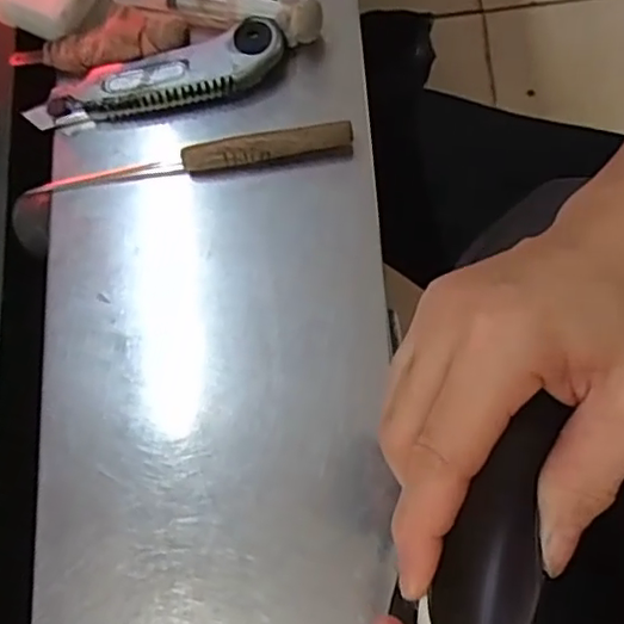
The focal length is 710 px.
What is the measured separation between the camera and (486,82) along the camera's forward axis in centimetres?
134.6

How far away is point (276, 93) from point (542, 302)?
11.23 inches

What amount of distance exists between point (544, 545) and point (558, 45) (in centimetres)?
133.6

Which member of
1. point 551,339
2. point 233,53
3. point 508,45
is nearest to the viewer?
point 551,339

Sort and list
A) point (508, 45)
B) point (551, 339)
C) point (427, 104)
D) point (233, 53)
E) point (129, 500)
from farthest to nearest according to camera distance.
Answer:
point (508, 45), point (427, 104), point (233, 53), point (129, 500), point (551, 339)

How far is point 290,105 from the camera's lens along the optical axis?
0.44 m

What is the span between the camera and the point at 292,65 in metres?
0.45

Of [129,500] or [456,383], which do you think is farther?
[129,500]

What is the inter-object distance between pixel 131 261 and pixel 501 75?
1130 mm

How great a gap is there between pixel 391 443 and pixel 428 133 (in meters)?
0.38

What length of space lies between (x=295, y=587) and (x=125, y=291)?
7.43 inches

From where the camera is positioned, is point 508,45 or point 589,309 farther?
point 508,45

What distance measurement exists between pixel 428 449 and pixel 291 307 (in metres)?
0.20

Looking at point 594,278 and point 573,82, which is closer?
point 594,278

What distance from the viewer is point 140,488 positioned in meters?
0.38

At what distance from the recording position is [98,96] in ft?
1.42

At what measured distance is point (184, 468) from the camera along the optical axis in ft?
1.24

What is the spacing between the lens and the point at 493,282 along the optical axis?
0.723 ft

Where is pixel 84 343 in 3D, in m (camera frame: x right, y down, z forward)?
(-0.131, 0.018, 0.407)

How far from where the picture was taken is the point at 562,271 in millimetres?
217

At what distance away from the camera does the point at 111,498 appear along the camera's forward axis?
378 mm

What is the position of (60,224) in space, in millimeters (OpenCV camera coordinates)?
(-151, -52, 425)

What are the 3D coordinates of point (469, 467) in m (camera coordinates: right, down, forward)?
(0.047, 0.047, 0.213)
